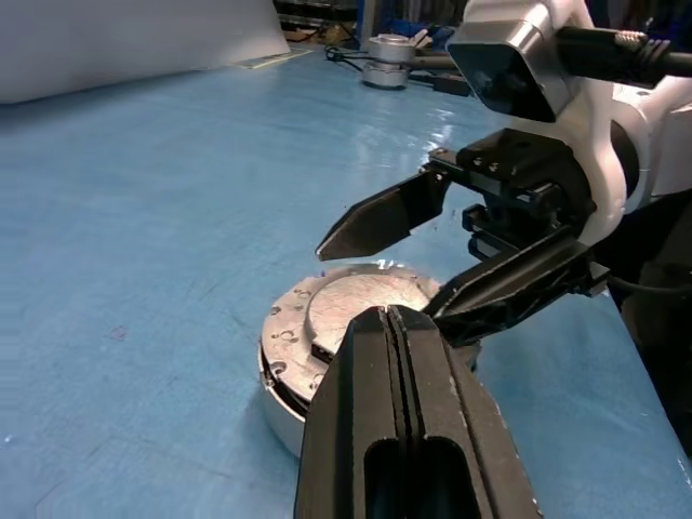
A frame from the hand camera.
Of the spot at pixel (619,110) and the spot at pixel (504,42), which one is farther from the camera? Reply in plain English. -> Out of the spot at pixel (504,42) and the spot at pixel (619,110), the one further from the camera is the spot at pixel (619,110).
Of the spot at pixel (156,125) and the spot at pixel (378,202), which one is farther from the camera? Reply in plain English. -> Out of the spot at pixel (378,202) and the spot at pixel (156,125), the one further from the camera is the spot at pixel (156,125).
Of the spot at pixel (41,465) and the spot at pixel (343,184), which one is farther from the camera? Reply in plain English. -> Out of the spot at pixel (343,184) and the spot at pixel (41,465), the one further from the camera is the spot at pixel (343,184).
